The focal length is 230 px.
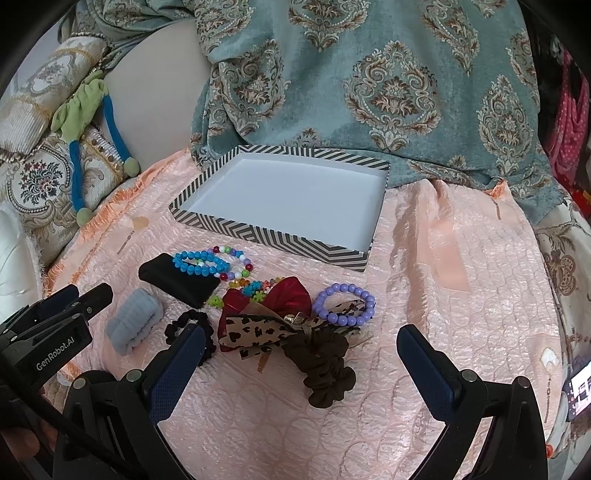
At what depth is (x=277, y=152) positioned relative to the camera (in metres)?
0.431

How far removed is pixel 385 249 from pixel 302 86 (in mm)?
374

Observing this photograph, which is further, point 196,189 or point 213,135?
point 213,135

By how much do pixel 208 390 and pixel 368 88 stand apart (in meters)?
0.546

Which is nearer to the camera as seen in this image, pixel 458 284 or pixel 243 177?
pixel 458 284

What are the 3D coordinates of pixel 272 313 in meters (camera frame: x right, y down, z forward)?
(-0.021, 0.042, 0.185)

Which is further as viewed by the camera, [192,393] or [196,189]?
[196,189]

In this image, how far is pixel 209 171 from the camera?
15.92 inches

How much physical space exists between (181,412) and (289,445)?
10.9cm

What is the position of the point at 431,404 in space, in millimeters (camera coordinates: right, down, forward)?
(51, 54, 63)

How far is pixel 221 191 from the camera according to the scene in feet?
1.315

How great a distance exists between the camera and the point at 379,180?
37.1 cm

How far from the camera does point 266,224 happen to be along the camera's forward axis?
32.8cm

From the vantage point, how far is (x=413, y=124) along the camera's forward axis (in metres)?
0.352

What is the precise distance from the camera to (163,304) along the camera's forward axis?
251mm

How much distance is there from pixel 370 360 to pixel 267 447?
0.123m

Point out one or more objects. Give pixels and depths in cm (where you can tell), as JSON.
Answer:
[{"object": "striped tray", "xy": [258, 233], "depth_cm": 28.4}, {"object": "leopard bow", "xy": [255, 330], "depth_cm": 17.1}, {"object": "blue bracelet", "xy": [201, 264]}]

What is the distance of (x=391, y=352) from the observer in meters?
0.194
